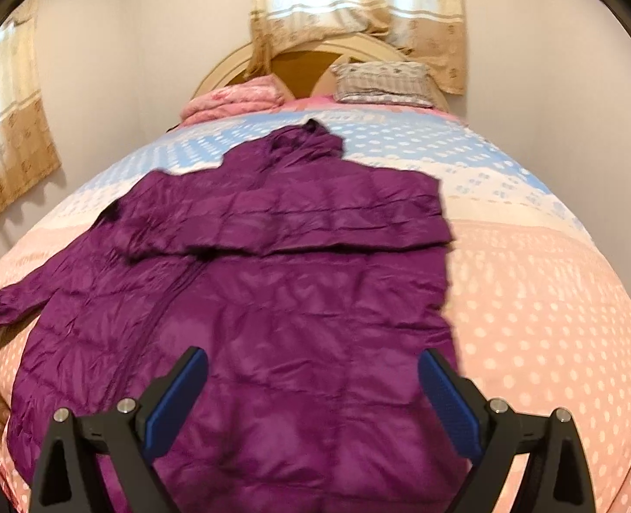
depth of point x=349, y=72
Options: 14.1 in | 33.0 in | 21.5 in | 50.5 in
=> 50.5 in
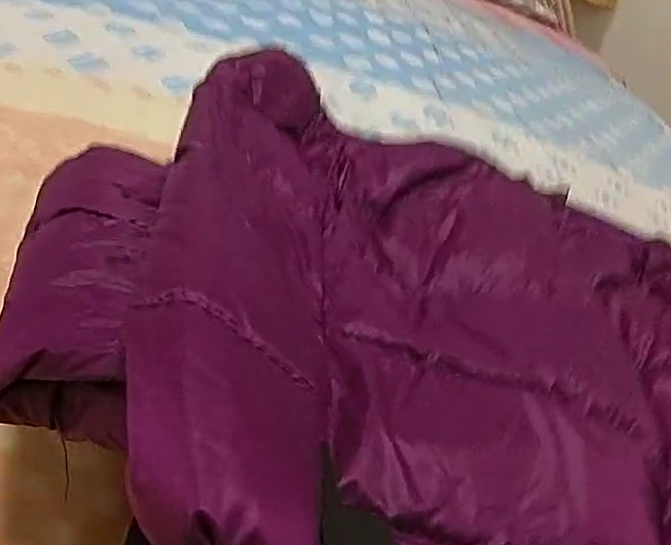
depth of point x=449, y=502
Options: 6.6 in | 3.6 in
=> 6.6 in
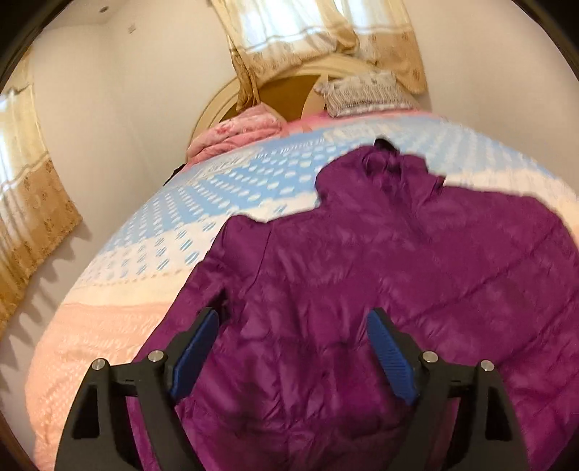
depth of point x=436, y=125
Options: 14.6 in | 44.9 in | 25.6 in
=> 25.6 in
